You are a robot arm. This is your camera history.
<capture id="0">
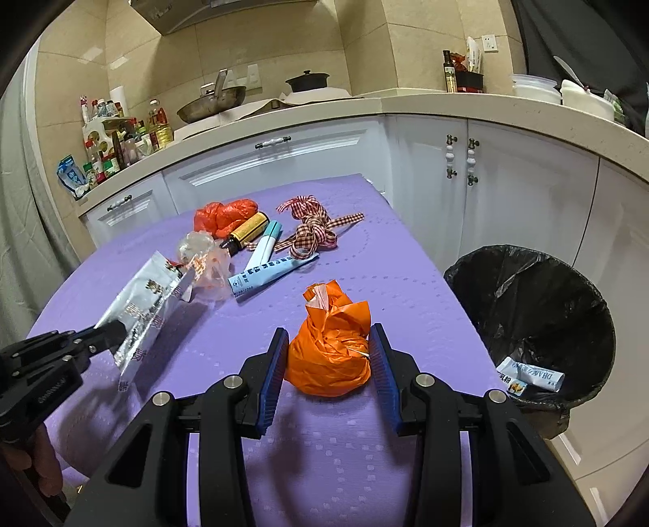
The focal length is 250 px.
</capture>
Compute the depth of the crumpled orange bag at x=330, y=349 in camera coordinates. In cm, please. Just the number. 10.9
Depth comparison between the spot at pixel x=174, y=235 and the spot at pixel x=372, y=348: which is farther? spot at pixel x=174, y=235
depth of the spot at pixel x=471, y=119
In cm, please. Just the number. 42.9
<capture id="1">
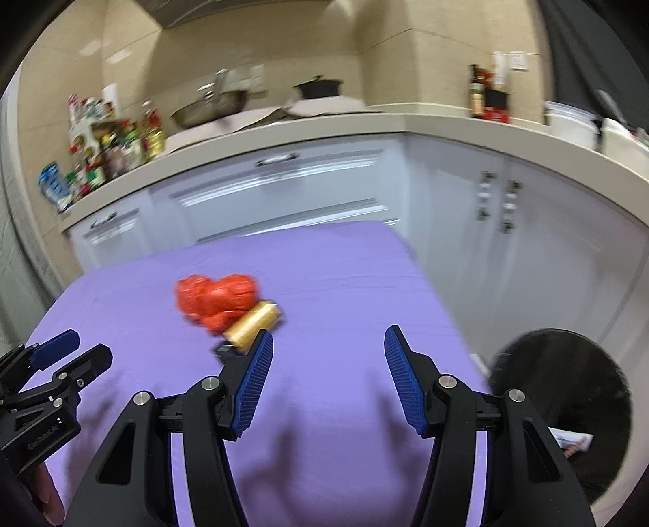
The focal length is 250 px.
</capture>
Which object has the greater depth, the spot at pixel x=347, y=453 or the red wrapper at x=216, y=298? red wrapper at x=216, y=298
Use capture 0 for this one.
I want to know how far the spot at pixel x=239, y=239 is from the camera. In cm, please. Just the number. 28.2
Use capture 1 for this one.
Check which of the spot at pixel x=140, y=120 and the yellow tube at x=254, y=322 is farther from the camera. spot at pixel x=140, y=120
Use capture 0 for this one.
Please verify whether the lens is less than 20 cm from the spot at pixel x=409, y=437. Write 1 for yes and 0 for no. 1
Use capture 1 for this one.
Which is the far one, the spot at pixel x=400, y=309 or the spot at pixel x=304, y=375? spot at pixel x=400, y=309
